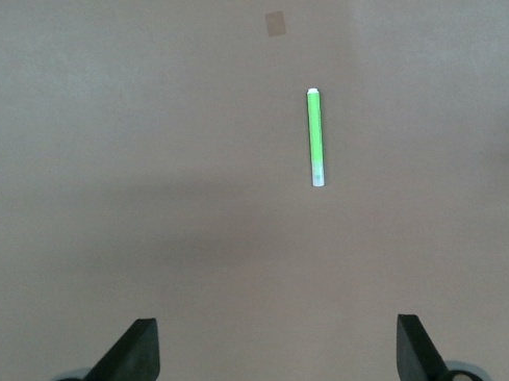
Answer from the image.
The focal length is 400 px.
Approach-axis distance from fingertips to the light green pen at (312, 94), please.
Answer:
Approximately 385 mm.
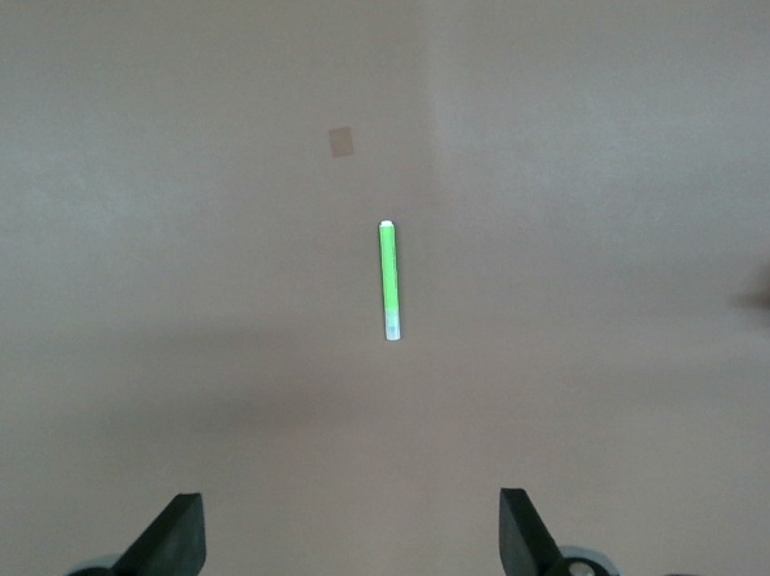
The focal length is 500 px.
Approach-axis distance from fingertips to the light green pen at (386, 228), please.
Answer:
Approximately 394 mm.
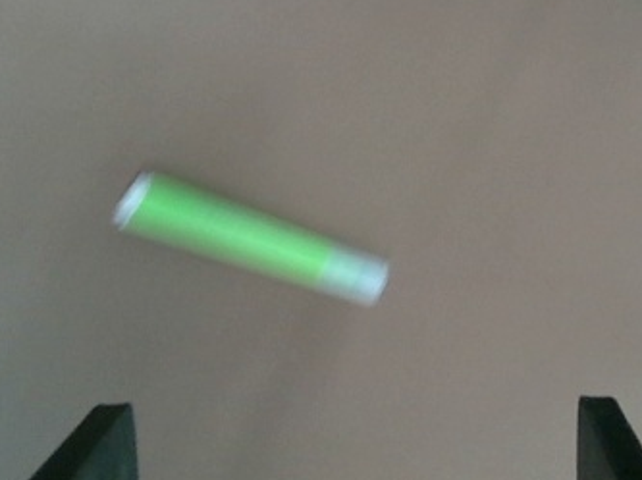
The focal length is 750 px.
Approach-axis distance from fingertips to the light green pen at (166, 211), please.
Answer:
Approximately 170 mm.
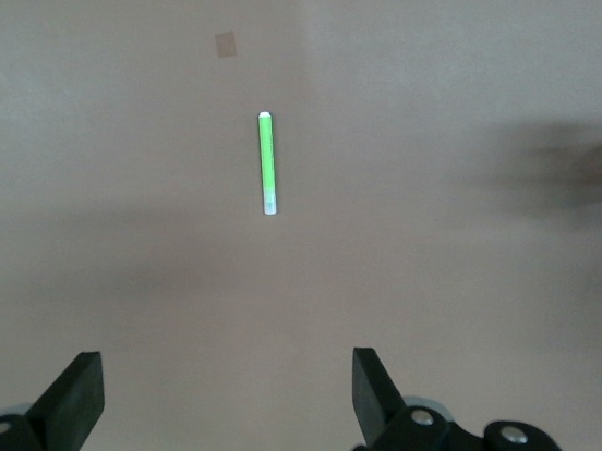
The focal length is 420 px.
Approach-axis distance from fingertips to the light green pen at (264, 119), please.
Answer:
Approximately 387 mm.
